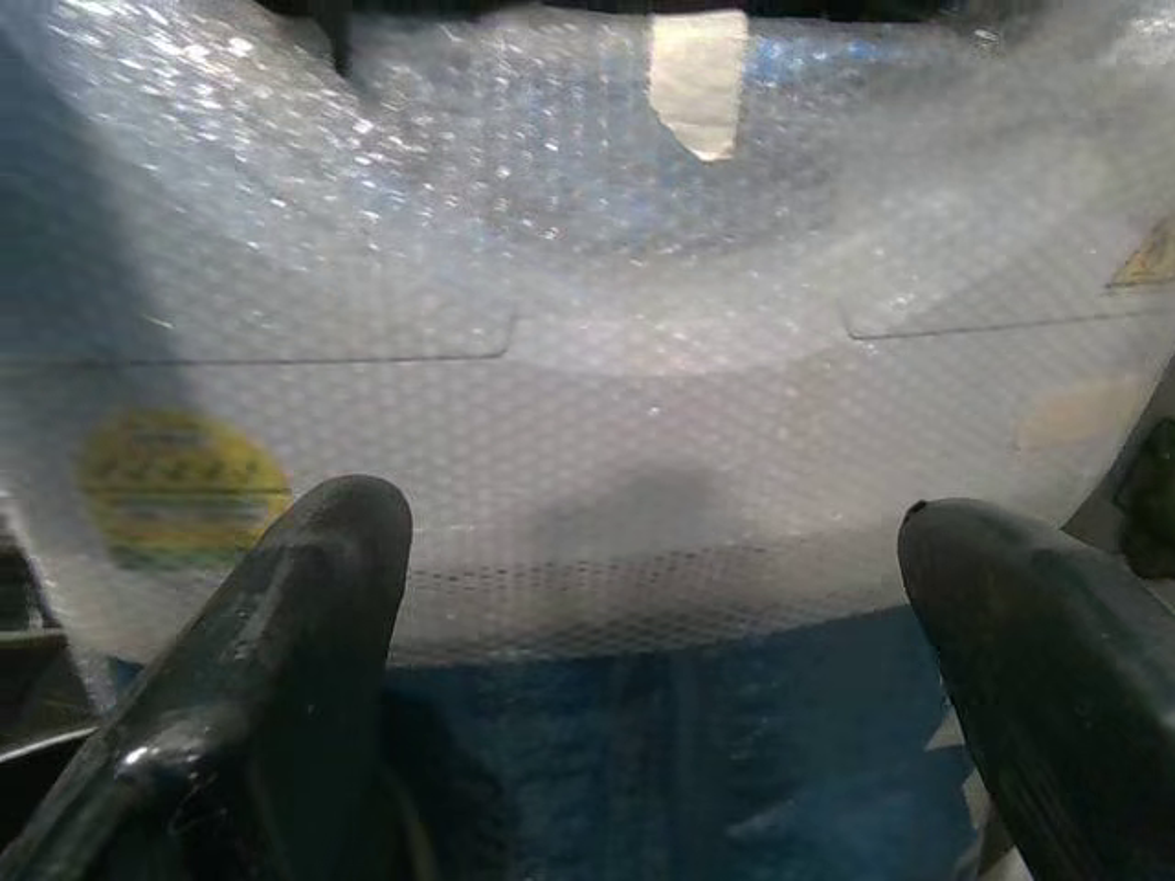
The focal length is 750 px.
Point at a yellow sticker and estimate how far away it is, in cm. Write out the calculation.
Pixel: (175, 481)
Opposite edges: (82, 491), (289, 484)
Size in pixels = sqrt((289 - 82)**2 + (491 - 484)**2) = 207 px
Physical size ~ 8.2 cm
Distance from the camera = focal length * physical size / size in pixels = 750 * 8.2 / 207 = 29.7 cm
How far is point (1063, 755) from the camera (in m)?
0.068
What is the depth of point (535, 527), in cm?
33.5
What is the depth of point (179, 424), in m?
0.284
